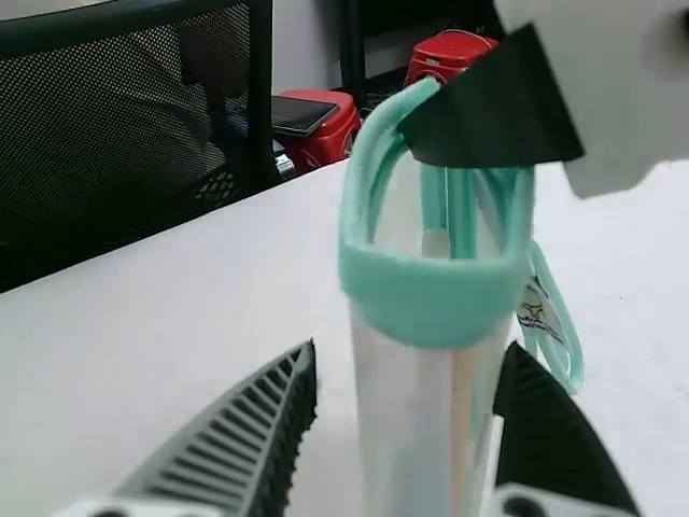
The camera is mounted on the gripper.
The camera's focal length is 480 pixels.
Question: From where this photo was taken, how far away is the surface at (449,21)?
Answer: ~242.8 cm

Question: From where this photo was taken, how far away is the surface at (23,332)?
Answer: ~39.3 cm

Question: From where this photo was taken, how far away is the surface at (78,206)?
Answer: ~59.4 cm

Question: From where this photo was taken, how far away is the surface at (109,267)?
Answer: ~43.9 cm

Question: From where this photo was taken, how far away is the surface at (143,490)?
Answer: ~8.0 cm

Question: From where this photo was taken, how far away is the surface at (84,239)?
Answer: ~62.3 cm

